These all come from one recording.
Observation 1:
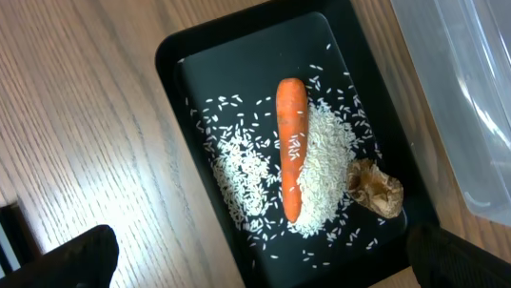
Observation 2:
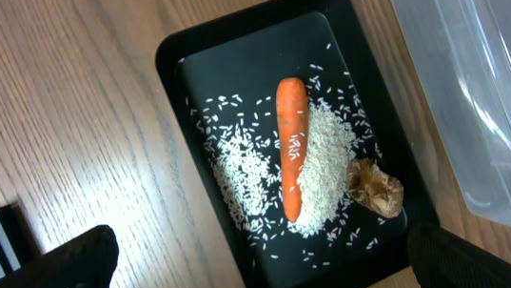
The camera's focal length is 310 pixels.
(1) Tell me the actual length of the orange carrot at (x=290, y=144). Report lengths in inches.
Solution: 5.4 inches.
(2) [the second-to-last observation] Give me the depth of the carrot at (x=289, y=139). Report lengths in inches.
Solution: 11.3 inches.
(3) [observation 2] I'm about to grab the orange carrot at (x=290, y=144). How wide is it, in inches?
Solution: 1.0 inches.
